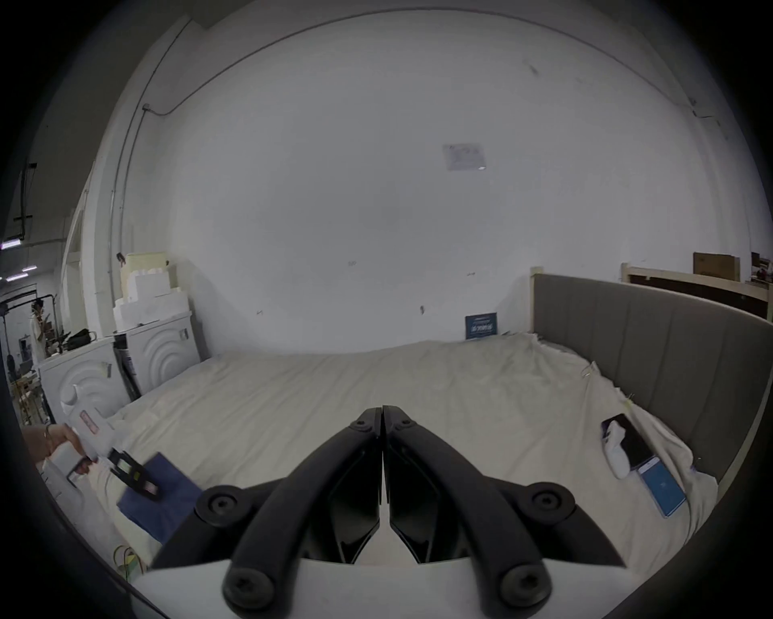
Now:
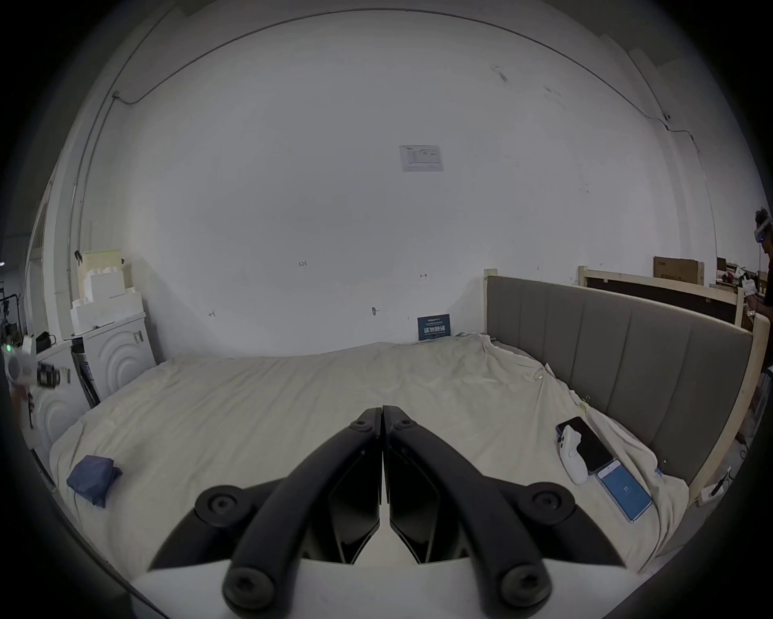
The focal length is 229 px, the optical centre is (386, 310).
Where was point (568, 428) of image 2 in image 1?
[613, 424]
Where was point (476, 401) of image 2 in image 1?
[525, 398]
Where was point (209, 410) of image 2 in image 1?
[259, 404]
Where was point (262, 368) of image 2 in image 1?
[311, 365]
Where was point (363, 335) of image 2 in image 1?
[411, 333]
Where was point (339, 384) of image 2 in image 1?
[390, 380]
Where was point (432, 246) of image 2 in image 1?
[478, 244]
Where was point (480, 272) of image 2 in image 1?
[526, 270]
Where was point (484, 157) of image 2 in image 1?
[524, 154]
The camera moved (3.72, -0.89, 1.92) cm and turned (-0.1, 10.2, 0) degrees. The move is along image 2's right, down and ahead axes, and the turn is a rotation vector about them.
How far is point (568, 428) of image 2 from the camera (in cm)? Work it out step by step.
Same point in image 1: (613, 424)
Lens distortion: too large to triangulate
Depth ~ 33.1 cm
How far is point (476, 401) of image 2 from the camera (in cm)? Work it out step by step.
Same point in image 1: (525, 398)
Lens distortion: too large to triangulate
Depth ~ 57.6 cm
